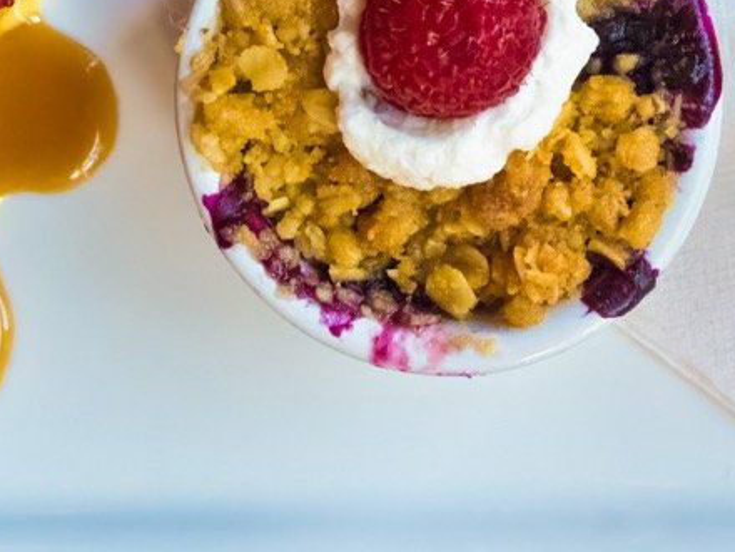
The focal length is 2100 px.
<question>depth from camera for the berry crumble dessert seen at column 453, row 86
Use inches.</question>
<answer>~9.2 in</answer>
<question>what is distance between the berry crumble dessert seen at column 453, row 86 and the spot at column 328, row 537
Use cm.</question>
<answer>~7.0 cm</answer>
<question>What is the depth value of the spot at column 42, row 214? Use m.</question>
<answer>~0.273 m</answer>
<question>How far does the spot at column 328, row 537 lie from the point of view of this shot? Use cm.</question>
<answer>~26.8 cm</answer>
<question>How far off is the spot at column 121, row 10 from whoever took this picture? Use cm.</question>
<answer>~27.6 cm</answer>
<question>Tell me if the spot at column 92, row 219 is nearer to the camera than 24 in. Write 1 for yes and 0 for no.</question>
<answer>1</answer>
